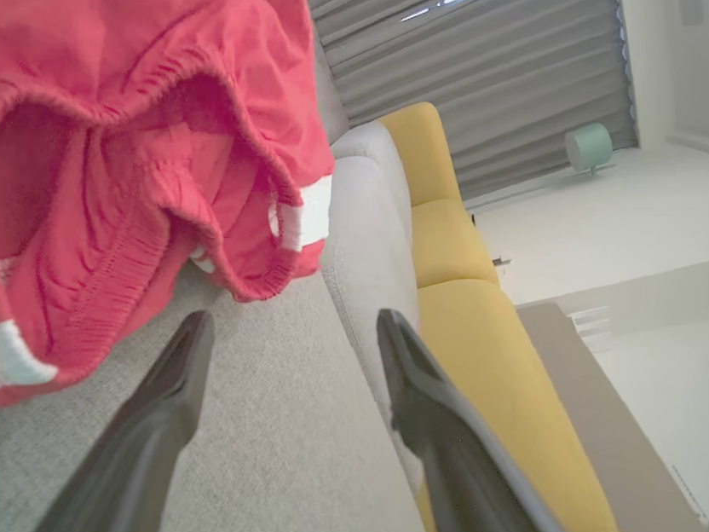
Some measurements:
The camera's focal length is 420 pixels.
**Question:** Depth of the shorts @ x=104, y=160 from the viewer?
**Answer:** about 12 cm

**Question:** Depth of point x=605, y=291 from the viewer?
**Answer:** about 197 cm

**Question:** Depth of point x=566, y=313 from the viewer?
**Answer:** about 202 cm

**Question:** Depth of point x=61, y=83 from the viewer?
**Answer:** about 10 cm

